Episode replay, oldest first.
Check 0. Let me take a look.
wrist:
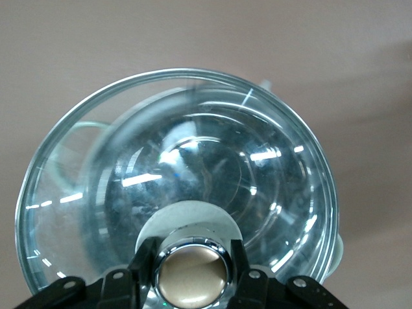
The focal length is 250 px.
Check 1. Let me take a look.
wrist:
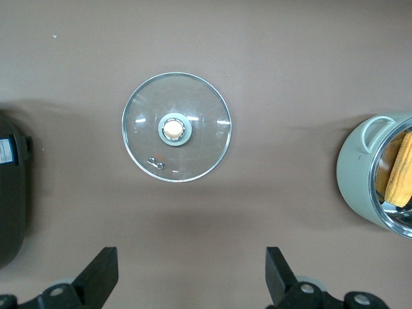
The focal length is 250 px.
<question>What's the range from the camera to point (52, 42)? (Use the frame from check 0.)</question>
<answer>Its depth is about 31.5 cm.</answer>
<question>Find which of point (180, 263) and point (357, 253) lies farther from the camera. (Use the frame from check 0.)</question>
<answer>The more distant is point (357, 253).</answer>
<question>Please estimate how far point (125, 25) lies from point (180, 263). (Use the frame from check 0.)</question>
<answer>Somewhere around 30.4 cm.</answer>
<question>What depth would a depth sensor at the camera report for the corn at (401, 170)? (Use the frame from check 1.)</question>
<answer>About 48.4 cm from the camera.</answer>
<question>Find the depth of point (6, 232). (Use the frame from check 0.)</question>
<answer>34.2 cm, roughly.</answer>
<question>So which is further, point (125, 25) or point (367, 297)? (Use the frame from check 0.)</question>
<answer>My answer is point (367, 297).</answer>
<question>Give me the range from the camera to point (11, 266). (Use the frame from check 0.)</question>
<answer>35.0 cm, roughly.</answer>
